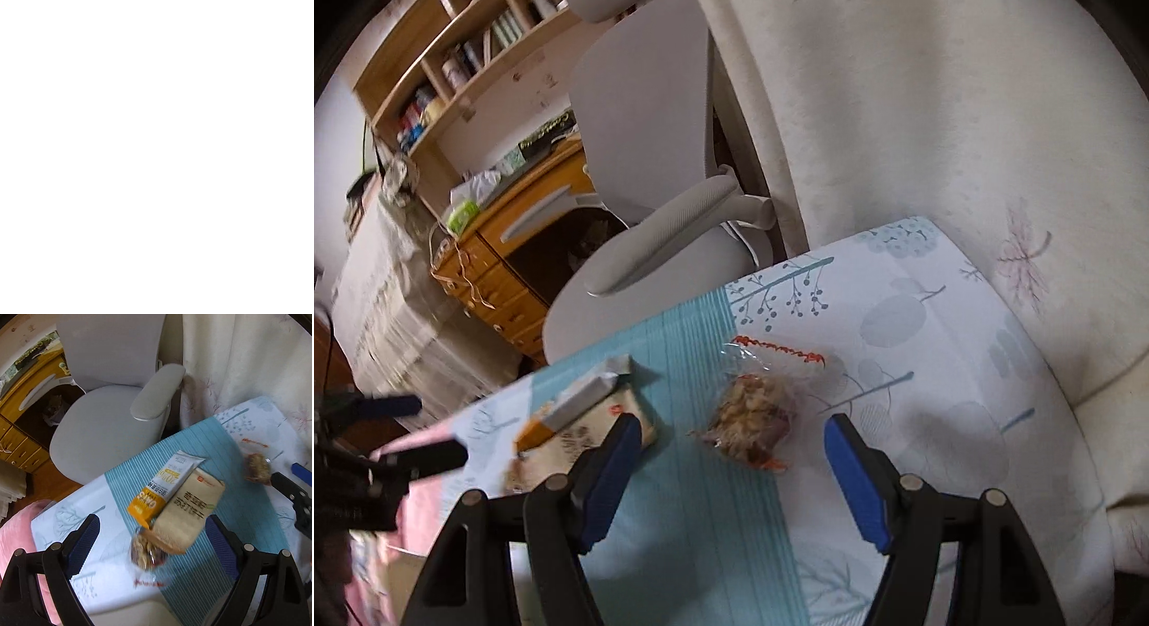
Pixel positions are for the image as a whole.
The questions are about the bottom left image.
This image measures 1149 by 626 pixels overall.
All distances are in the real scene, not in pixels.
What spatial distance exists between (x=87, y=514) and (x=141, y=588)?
0.15 meters

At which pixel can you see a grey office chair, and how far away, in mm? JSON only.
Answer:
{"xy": [104, 415], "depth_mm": 534}

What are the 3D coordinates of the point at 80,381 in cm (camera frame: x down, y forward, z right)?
(-41.9, 53.3, -34.3)

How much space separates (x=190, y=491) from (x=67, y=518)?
0.22 m

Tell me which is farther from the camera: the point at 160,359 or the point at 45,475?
the point at 45,475

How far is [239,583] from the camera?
44 millimetres

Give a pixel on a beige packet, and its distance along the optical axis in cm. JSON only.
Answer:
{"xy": [188, 513], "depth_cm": 18.7}

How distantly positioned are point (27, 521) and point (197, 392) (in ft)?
2.53

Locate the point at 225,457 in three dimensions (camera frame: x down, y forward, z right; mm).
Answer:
(-22, 229, 116)

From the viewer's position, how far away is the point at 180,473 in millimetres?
200

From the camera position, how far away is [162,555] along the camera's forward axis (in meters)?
0.17

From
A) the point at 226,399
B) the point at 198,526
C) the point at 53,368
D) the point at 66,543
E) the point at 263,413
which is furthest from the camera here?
the point at 53,368

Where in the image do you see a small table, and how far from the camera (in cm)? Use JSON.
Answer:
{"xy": [94, 590], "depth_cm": 17.6}

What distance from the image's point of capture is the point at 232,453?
0.23 metres

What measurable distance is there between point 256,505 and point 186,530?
128 millimetres

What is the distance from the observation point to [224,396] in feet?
1.03

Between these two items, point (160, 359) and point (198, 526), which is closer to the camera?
point (198, 526)

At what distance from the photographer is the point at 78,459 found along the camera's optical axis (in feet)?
1.61

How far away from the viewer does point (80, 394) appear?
1081 millimetres

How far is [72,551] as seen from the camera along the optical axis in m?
0.06
